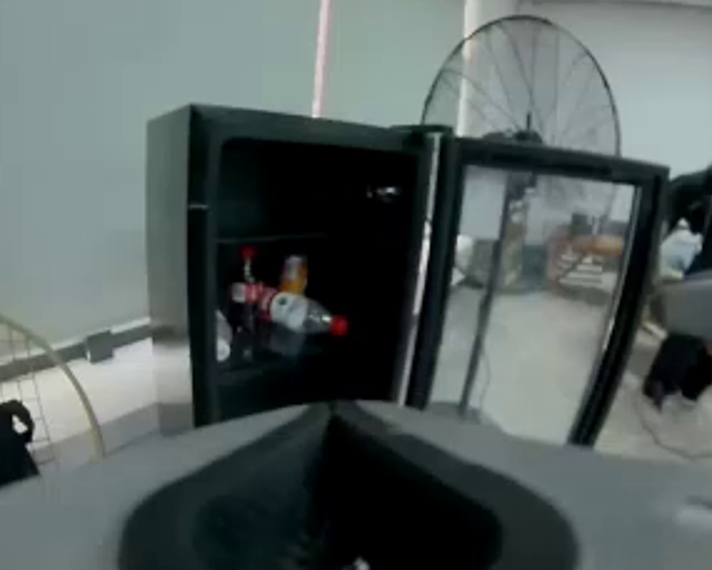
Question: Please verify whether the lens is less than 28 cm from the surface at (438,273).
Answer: No.

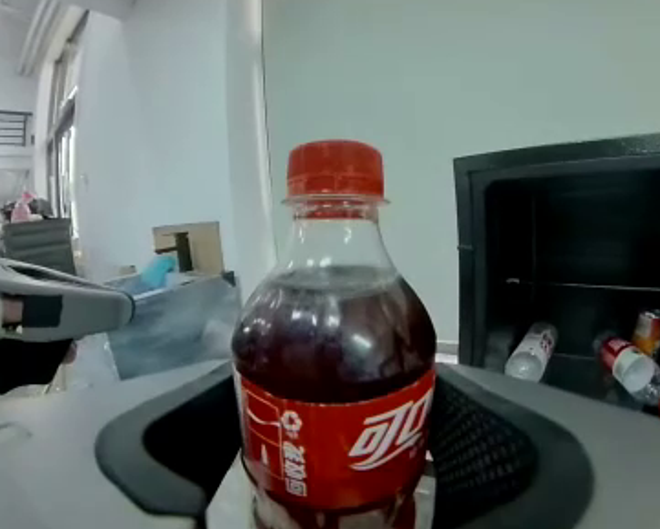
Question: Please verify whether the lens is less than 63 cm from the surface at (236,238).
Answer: No.

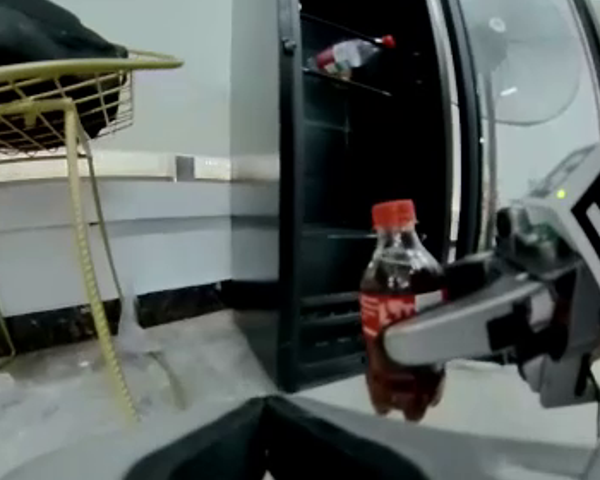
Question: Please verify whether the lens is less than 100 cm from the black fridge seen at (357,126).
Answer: Yes.

